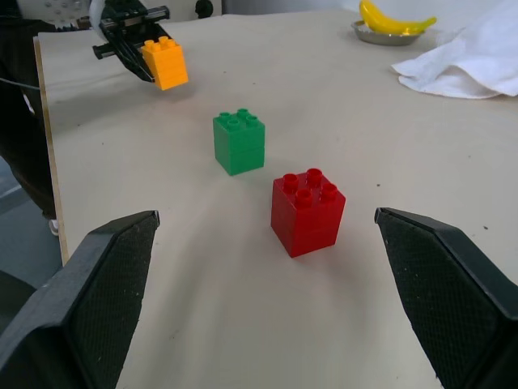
In pixel coordinates with the origin at the top-left and y increasing downward, which has the smaller y value: the red cube near (308, 204) or the green cube near (238, 131)?
Answer:
The green cube.
Which of the green cube near (238, 131) or the red cube near (308, 204) sits with a smaller gap to the image's upper border?
Answer:
The green cube.
